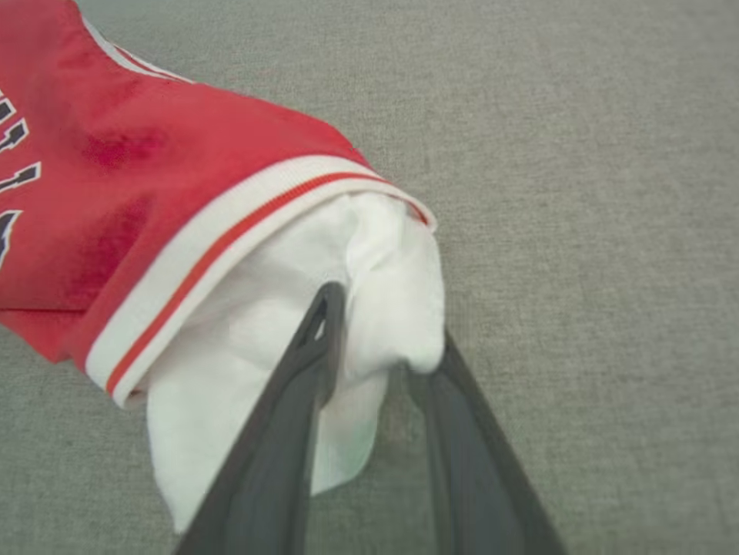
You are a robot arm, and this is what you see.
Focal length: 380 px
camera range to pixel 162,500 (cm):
12.0
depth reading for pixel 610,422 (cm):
11.4
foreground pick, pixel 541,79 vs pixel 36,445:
pixel 36,445
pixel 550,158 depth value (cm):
15.4
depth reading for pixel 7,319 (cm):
13.4
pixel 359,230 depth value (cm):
9.8
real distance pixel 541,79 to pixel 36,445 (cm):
25.6
